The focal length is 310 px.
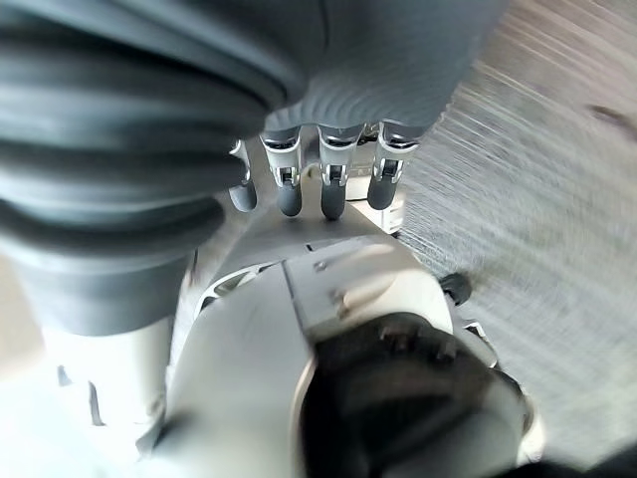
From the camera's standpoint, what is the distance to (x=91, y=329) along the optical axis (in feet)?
0.209

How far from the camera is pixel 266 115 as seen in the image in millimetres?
66

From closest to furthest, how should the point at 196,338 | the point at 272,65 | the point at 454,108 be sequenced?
the point at 272,65 < the point at 196,338 < the point at 454,108

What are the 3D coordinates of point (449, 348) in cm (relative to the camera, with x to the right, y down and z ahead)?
(3.3, 2.1, 7.1)

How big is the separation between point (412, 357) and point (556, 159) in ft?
2.122

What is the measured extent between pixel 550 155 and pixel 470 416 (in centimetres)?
64.6

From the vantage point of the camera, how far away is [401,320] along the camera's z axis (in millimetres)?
74

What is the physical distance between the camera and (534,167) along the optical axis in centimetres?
54.4

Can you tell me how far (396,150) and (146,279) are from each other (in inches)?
4.65

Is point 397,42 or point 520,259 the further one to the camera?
point 520,259

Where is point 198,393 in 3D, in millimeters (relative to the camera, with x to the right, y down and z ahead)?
(-33, 42, 97)

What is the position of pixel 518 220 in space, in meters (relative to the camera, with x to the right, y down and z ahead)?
(0.395, -0.067, 0.578)

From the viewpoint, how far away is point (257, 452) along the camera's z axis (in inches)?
3.14

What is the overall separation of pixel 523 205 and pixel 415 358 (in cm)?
63.5

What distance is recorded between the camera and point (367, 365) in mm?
68

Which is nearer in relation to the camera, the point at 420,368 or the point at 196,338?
the point at 420,368

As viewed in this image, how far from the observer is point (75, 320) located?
61 millimetres

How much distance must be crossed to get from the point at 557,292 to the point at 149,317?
0.756m

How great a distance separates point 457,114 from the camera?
21.17 inches

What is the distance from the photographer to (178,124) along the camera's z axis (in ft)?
0.161

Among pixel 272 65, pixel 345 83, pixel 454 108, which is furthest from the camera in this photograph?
pixel 454 108

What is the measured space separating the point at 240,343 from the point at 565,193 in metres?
0.670

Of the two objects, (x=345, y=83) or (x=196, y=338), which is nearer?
(x=345, y=83)
